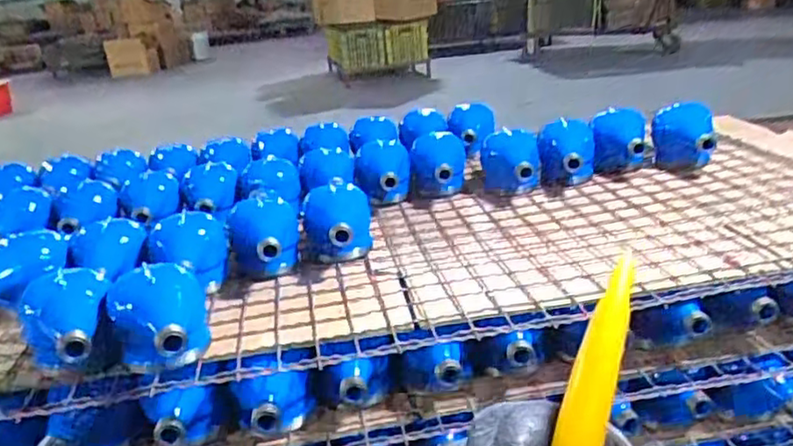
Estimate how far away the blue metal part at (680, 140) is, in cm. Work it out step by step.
Edges: (684, 102), (684, 170)
True span ≈ 10.4 cm
Apparent span = 170 - 102 = 68 px
Focal length ≈ 670 px
Distance = focal length * true span / apparent span = 670 * 10.4 / 68 = 102.5 cm
